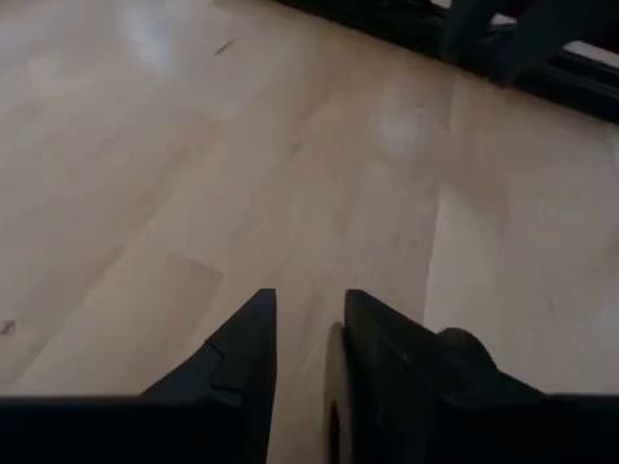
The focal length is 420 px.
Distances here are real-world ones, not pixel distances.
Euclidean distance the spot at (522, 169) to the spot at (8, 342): 30.8 cm
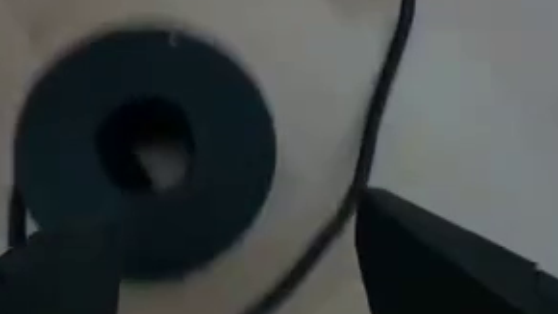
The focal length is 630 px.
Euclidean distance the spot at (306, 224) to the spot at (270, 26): 6.7 cm
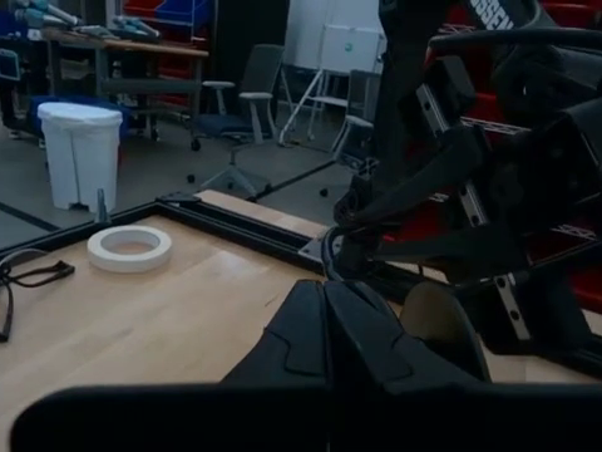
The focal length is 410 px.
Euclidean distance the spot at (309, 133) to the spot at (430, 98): 481.4 cm
